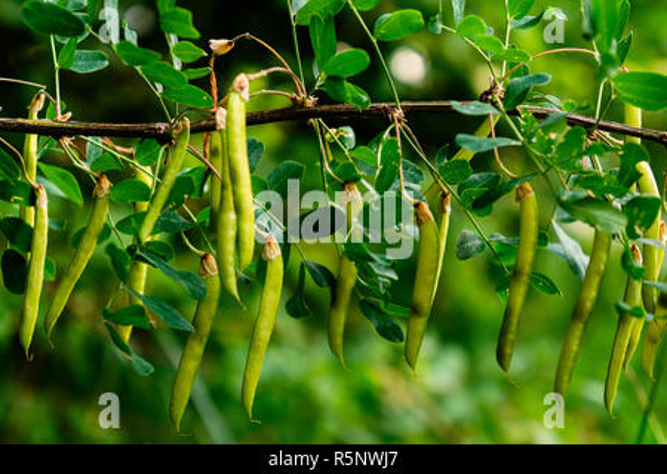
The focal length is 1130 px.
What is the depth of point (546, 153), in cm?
26.7
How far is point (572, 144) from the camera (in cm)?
26.1
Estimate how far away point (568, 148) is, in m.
0.262
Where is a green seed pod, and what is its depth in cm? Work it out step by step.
Position in the image: (240, 169)
Edges: (236, 77), (246, 265)
Size in pixels = sqrt((246 - 236)^2 + (265 - 77)^2) = 188 px
Real size ≈ 4.3 cm
Distance from the camera = focal length * real size / size in pixels = 1130 * 4.3 / 188 = 25.8 cm
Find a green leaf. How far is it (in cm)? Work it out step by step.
Position in the image: (163, 311)
Edges: (123, 286), (193, 329)
Size in pixels = sqrt((193 - 123)^2 + (329 - 286)^2) = 82 px
Real size ≈ 2.0 cm
Distance from the camera = focal length * real size / size in pixels = 1130 * 2.0 / 82 = 27.6 cm
